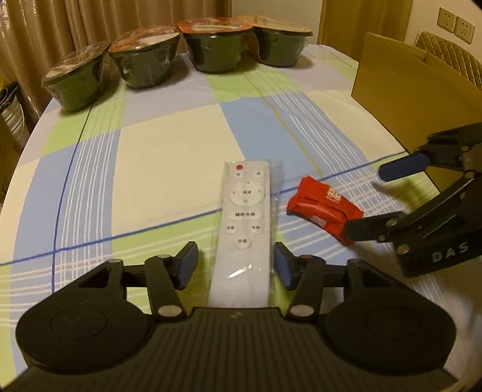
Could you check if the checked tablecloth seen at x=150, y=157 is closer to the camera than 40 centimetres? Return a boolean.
true
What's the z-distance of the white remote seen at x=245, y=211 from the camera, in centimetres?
17.0 centimetres
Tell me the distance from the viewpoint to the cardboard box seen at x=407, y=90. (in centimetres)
21.9 centimetres
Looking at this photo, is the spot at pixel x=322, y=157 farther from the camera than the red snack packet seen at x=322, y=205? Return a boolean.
true
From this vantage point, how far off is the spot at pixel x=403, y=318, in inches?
1.9 inches
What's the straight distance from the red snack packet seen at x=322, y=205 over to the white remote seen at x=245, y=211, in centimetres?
6.7 centimetres
